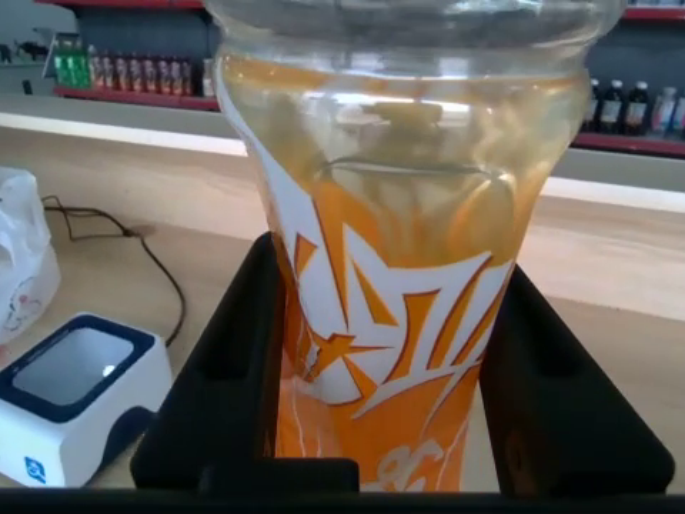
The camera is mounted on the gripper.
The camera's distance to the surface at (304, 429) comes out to 108mm.
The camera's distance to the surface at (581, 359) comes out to 82mm.
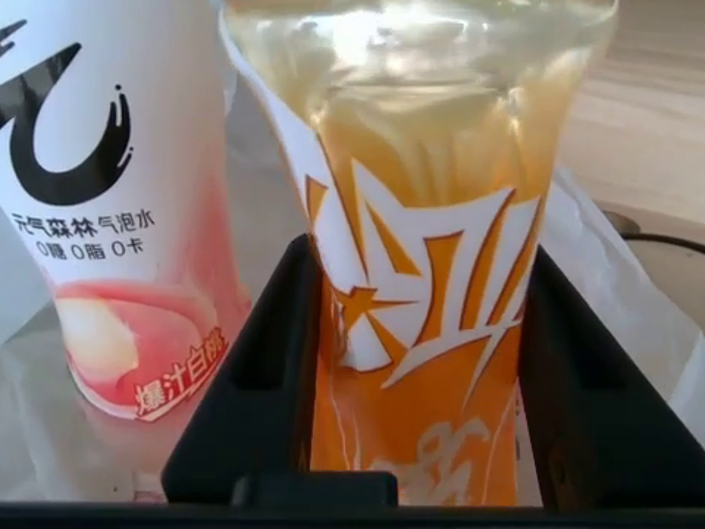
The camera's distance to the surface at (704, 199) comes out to 311mm.
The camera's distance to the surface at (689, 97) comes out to 291mm.
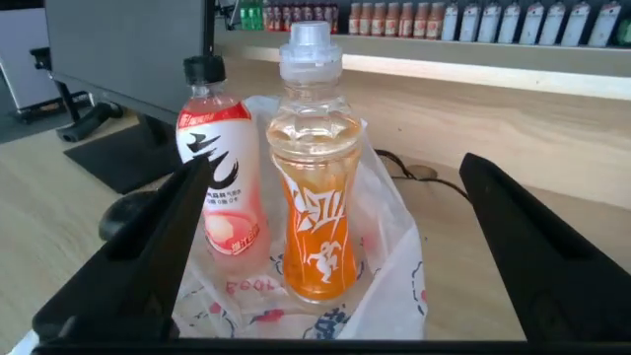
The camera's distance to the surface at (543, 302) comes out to 81mm.
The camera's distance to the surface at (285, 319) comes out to 286mm.
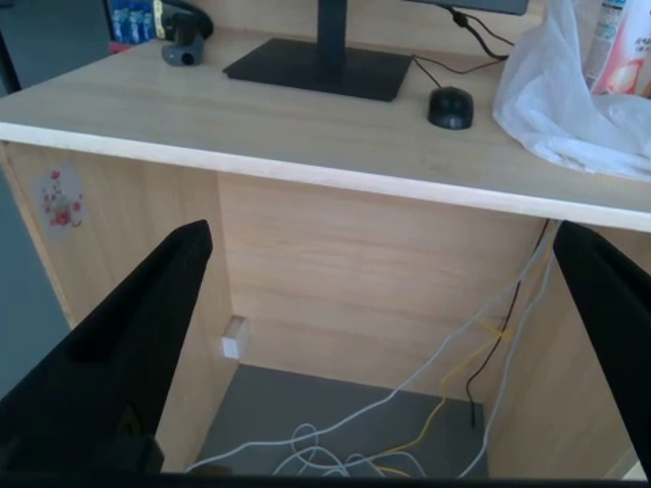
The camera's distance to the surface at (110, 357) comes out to 87mm.
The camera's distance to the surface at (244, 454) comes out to 1188mm.
